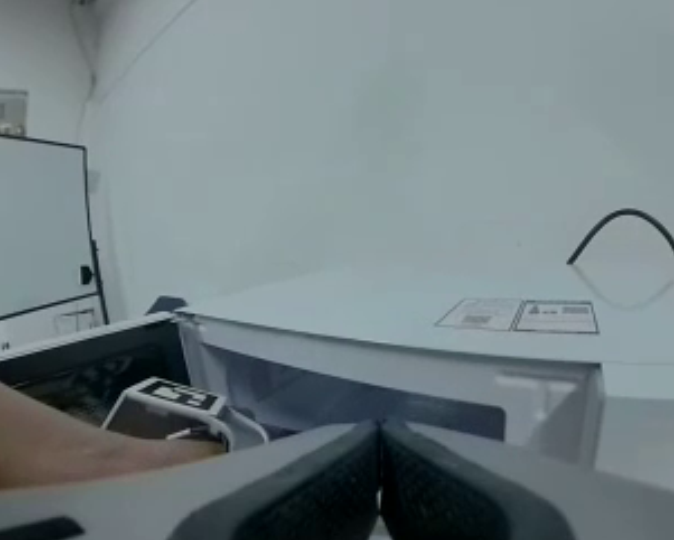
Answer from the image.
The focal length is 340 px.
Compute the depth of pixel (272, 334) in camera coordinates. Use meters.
0.239 meters or so.
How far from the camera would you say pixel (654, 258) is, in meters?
Around 0.462 meters.
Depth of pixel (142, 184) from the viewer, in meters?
1.560 meters.
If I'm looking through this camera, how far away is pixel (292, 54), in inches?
34.8 inches or so.
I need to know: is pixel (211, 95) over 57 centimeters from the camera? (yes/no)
Yes
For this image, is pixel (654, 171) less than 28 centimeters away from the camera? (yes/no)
No
